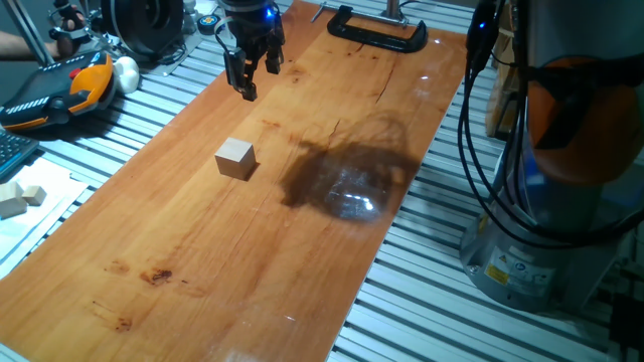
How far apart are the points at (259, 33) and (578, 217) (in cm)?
54.6
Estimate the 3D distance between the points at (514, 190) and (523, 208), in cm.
3.0
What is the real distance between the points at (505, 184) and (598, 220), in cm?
13.2
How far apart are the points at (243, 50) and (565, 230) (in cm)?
55.7
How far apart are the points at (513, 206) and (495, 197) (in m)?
0.04
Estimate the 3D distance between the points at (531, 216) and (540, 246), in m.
0.05
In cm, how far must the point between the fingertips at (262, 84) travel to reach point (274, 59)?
5.1
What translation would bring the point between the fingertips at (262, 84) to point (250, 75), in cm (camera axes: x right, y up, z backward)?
-1.1, 0.1, 6.9
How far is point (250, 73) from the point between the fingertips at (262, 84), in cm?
7.2
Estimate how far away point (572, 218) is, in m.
0.65
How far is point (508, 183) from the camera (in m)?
0.69
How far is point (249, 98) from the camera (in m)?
0.81
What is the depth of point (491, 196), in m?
0.72
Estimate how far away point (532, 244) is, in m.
0.67
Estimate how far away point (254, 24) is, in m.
0.72
